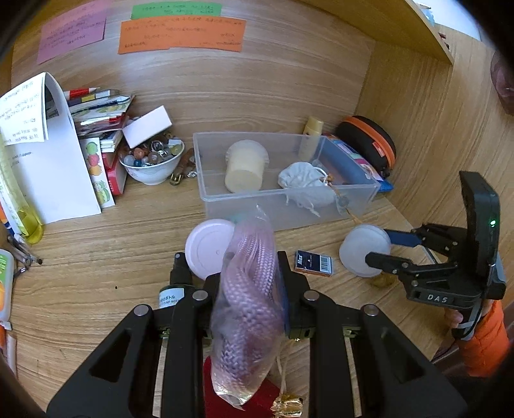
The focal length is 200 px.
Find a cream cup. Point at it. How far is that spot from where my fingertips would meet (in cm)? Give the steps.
Where the fingertips would meet: pixel (256, 260), depth: about 13.1 cm
Cream cup: pixel (245, 165), depth: about 26.5 cm
Ahead = object depth - fingertip depth = 26.5 - 13.1 = 13.4 cm
Right of the fingertips: about -1.5 cm
Down from the fingertips: about -9.4 cm
Distance = sqrt(ahead^2 + right^2 + down^2) = sqrt(13.4^2 + (-1.5)^2 + (-9.4)^2) = 16.4 cm
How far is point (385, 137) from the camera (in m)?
0.320
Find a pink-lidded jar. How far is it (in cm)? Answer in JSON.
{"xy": [209, 245], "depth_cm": 16.7}
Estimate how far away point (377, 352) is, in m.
0.043
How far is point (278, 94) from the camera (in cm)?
34.0
